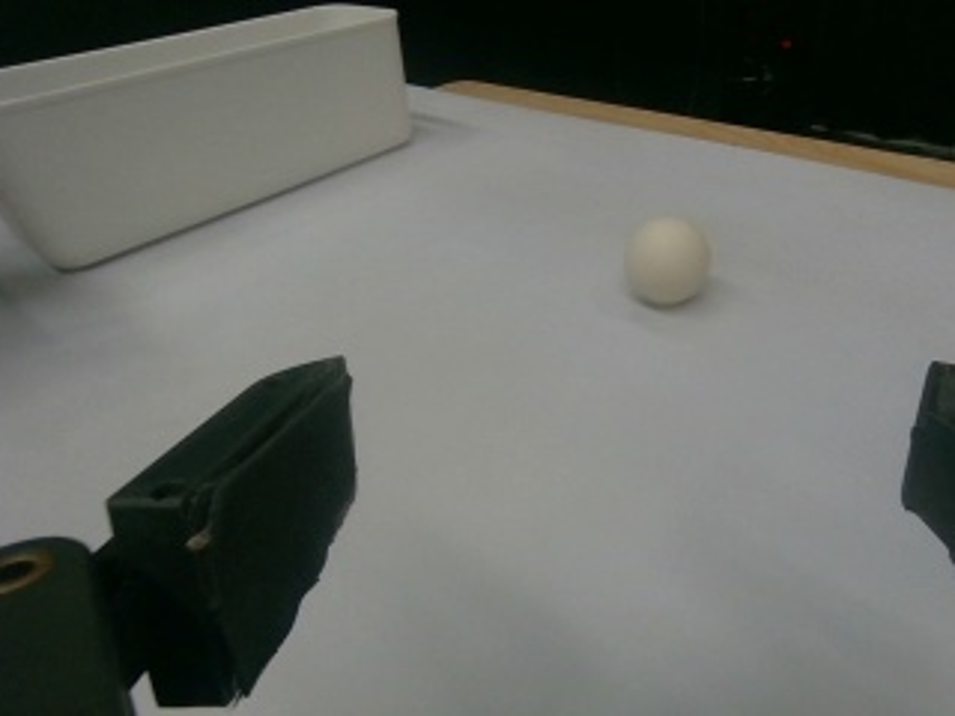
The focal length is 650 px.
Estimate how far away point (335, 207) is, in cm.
42.5
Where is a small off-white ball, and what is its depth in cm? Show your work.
Position in the image: (667, 252)
Endpoints: (668, 219), (668, 305)
Size in the image = 305 - 219 = 86 px
Real size ≈ 3.9 cm
Distance = focal length * real size / size in the image = 650 * 3.9 / 86 = 29.5 cm
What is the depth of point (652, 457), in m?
0.233
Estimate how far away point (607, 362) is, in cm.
27.8
